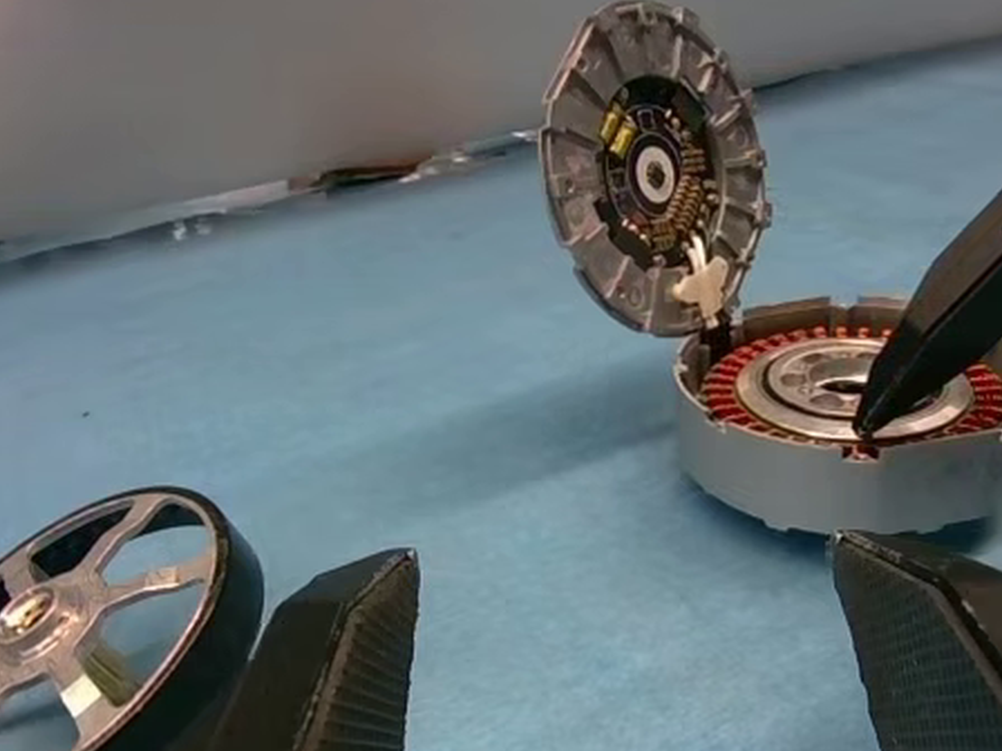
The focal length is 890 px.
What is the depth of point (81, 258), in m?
0.459
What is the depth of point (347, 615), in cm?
8.2
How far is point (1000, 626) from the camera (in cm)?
7.5
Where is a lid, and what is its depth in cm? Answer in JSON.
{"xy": [654, 159], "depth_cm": 23.8}
